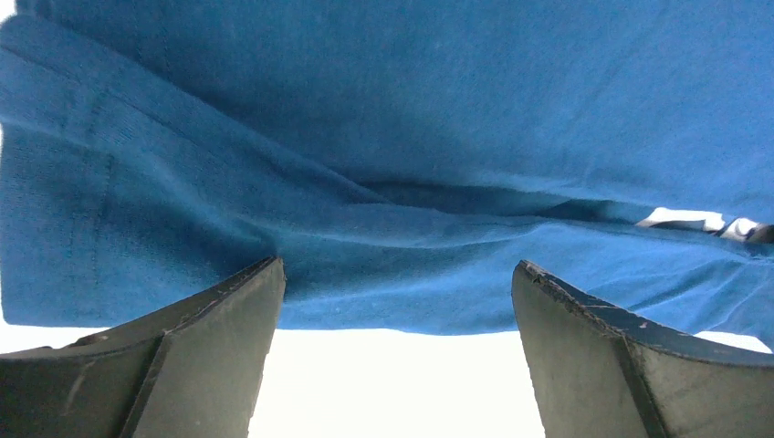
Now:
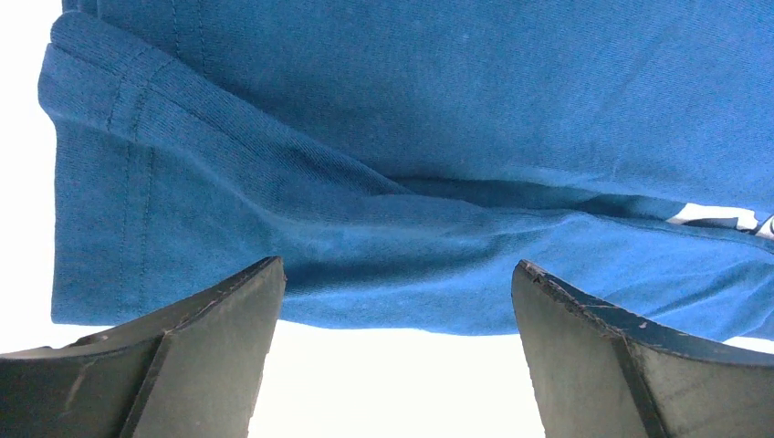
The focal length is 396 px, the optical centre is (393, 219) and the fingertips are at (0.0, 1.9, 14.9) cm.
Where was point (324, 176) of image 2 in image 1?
[294, 184]
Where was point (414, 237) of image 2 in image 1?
[386, 245]
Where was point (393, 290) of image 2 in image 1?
[366, 294]
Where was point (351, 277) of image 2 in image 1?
[323, 283]
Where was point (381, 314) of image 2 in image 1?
[355, 316]
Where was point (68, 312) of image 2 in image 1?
[23, 317]
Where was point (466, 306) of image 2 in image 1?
[440, 307]
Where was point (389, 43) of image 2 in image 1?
[360, 51]
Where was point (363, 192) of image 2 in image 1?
[334, 200]
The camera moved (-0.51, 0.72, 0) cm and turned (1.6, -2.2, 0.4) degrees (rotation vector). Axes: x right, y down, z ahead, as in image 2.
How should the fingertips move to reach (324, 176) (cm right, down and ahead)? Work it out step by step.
Same point in image 1: (294, 184)
Lens distortion: small
Corrected for the turn = (294, 184) rotated by (-1.6, 2.2, -0.4) degrees = (310, 196)
Disparity in y = 196 - 176 = 20 px
Pixels from centre = 196 - 219 = -23 px
Depth = (focal length * move down - pixels from centre * move ahead) / disparity = (396 * 0.72 - (-23) * 0) / 20 = (285.12 - 0) / 20 = 285.12 / 20 = 14.3 cm
Right of the camera = (x - centre x) * depth / focal length = (324 - 393) * 14.3 / 396 = -2.5 cm
Down from the camera = (y - centre y) * depth / focal length = (176 - 219) * 14.3 / 396 = -1.6 cm
Offset = (right, down, depth) - fingertips = (-2.5, -1.6, 14.3) - (0.0, 1.9, 14.9) = (-2.5, -3.5, -0.6) cm
Between the fingers? no
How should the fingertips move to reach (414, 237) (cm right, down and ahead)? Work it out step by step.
Same point in image 1: (386, 245)
Lens distortion: small
Corrected for the turn = (386, 245) rotated by (-1.6, 2.2, -0.4) degrees = (401, 256)
Disparity in y = 256 - 237 = 19 px
Pixels from centre = 256 - 219 = 37 px
Depth = (focal length * move down - pixels from centre * move ahead) / disparity = (396 * 0.72 - 37 * 0) / 19 = (285.12 - 0) / 19 = 285.12 / 19 = 15.0 cm
Right of the camera = (x - centre x) * depth / focal length = (414 - 393) * 15.0 / 396 = 0.8 cm
Down from the camera = (y - centre y) * depth / focal length = (237 - 219) * 15.0 / 396 = 0.7 cm
Offset = (right, down, depth) - fingertips = (0.8, 0.7, 15.0) - (0.0, 1.9, 14.9) = (0.8, -1.2, 0.1) cm
Between the fingers? maybe
